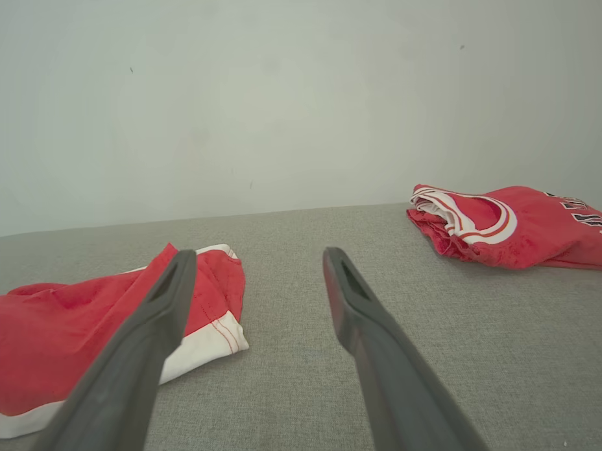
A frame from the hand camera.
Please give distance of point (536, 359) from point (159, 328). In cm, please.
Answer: 25.3 cm
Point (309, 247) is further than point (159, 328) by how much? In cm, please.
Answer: 29.5 cm
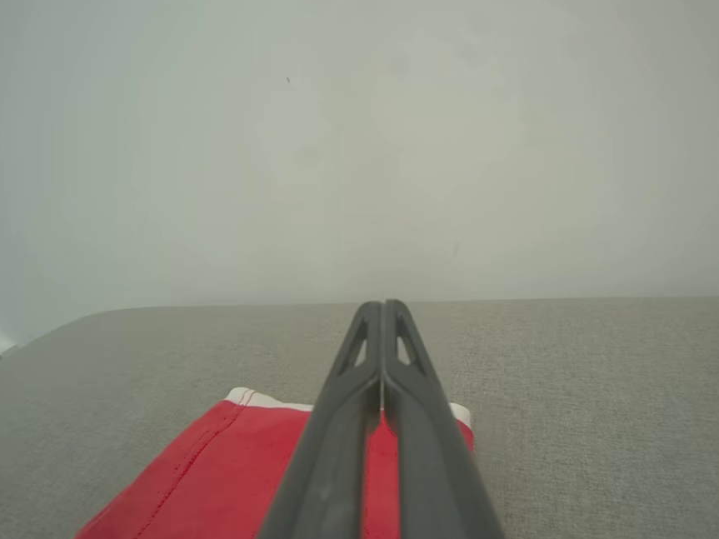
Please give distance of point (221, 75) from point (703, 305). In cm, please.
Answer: 60.0 cm
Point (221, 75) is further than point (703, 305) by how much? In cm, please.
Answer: 25.3 cm
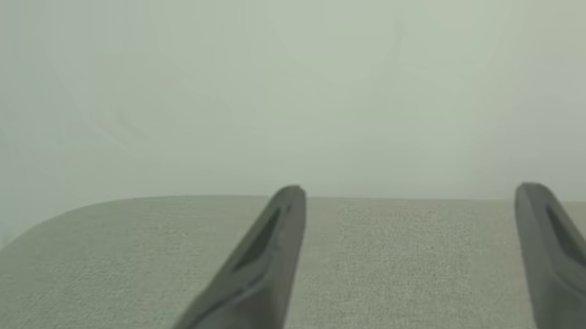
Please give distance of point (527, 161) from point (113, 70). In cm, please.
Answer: 49.0 cm
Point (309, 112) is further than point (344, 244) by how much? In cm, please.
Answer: 22.3 cm
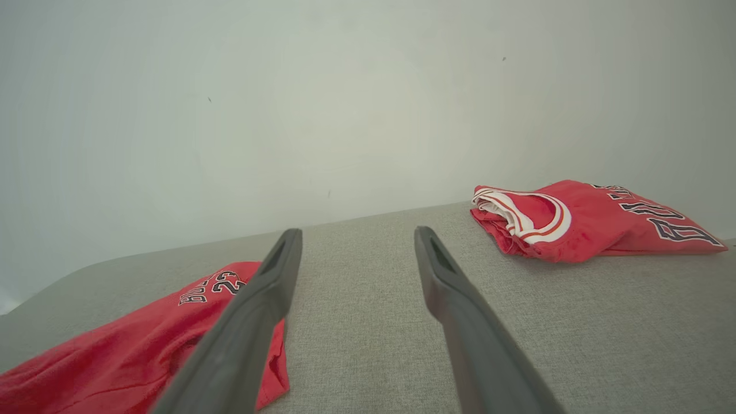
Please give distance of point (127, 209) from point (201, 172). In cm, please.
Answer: 24.0 cm
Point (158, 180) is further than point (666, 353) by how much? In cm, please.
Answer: 45.0 cm
